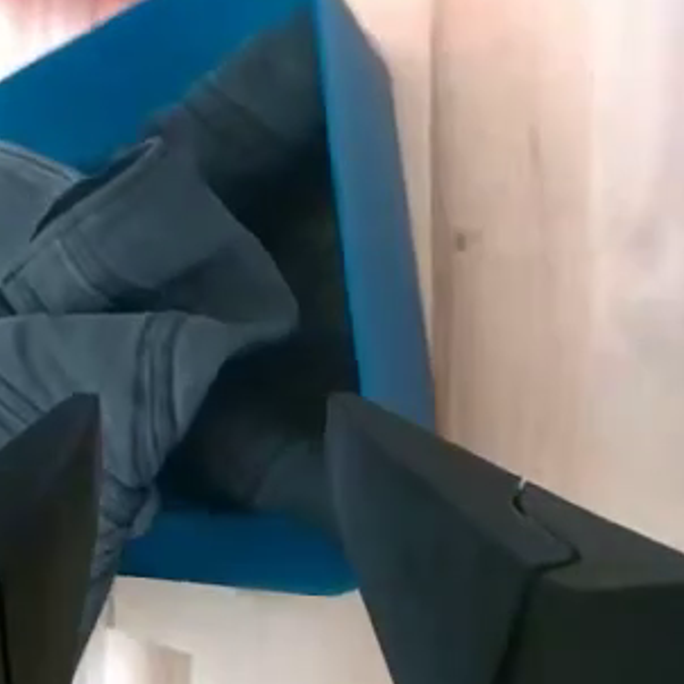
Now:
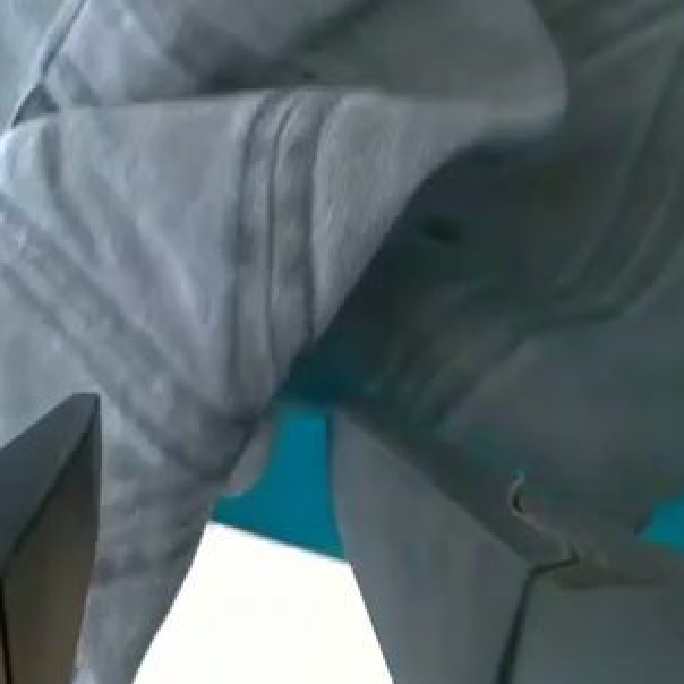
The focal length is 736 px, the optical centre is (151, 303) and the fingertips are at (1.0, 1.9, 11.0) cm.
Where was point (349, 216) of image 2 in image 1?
[194, 381]
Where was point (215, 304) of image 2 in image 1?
[124, 427]
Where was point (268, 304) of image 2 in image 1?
[152, 428]
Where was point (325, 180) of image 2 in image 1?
[179, 361]
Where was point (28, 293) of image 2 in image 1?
[3, 426]
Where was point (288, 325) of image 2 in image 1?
[163, 439]
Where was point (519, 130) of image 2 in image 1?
[271, 337]
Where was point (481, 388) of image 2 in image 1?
[271, 472]
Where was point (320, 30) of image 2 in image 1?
[175, 281]
